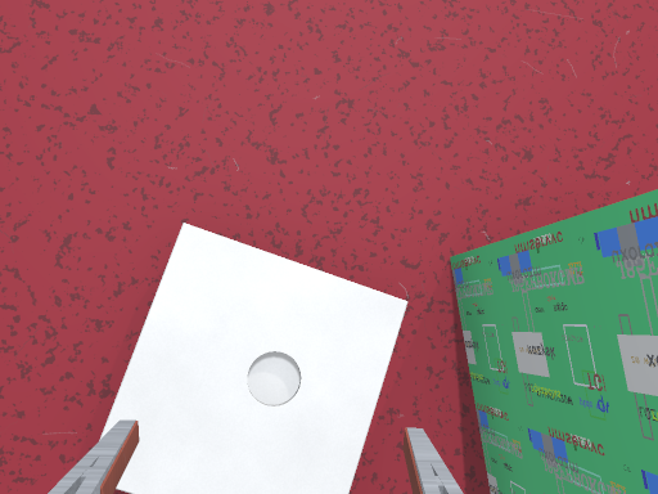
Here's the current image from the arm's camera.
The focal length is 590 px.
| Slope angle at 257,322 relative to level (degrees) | 0° |
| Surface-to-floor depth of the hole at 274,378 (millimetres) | 4 millimetres |
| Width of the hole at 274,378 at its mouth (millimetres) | 22 millimetres |
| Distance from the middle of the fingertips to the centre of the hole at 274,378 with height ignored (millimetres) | 9 millimetres |
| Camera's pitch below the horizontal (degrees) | 79° |
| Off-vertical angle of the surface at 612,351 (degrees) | 0° |
